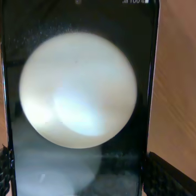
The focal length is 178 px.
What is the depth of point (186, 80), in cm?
29.5
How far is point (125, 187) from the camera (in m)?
0.10
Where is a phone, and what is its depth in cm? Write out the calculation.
Pixel: (79, 98)
Opposite edges: (5, 98), (151, 98)
Size in pixels = 151 - 5 = 146 px
Physical size ~ 7.5 cm
Depth = focal length * physical size / size in pixels = 178 * 7.5 / 146 = 9.1 cm
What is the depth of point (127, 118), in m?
0.09
